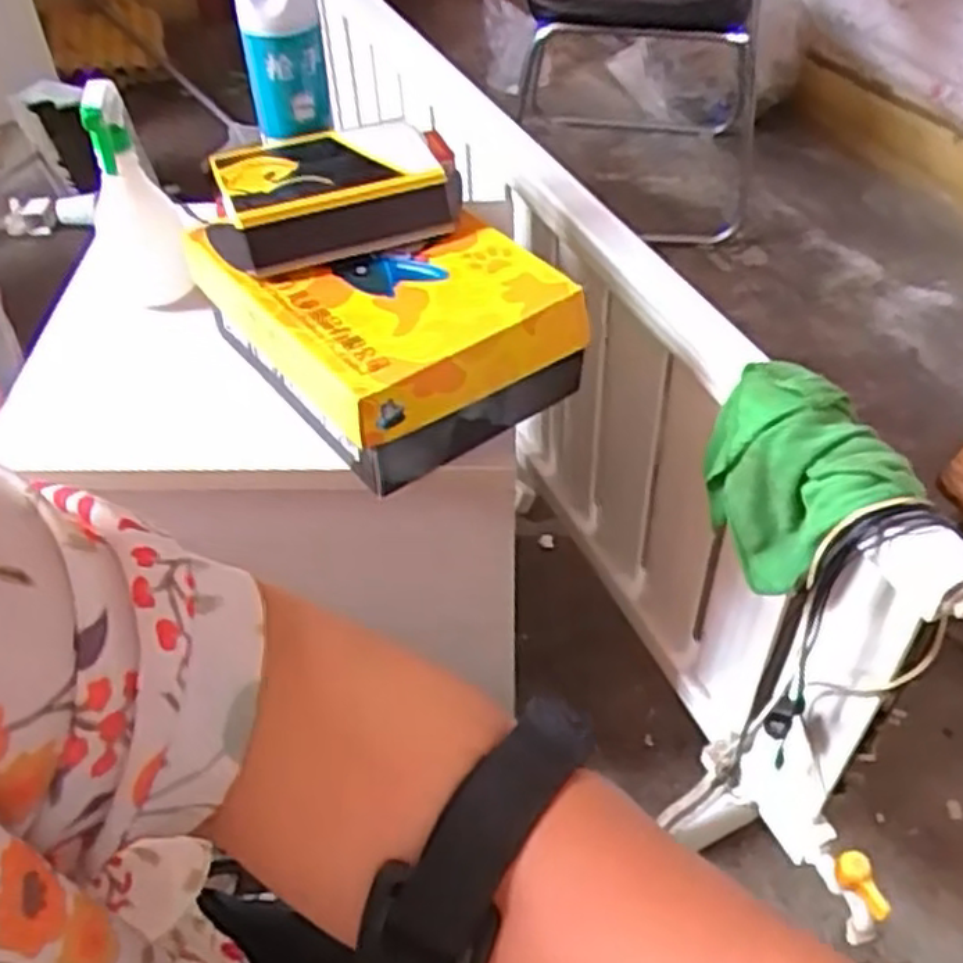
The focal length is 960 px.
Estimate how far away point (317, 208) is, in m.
0.734
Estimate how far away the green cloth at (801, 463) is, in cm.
74.0
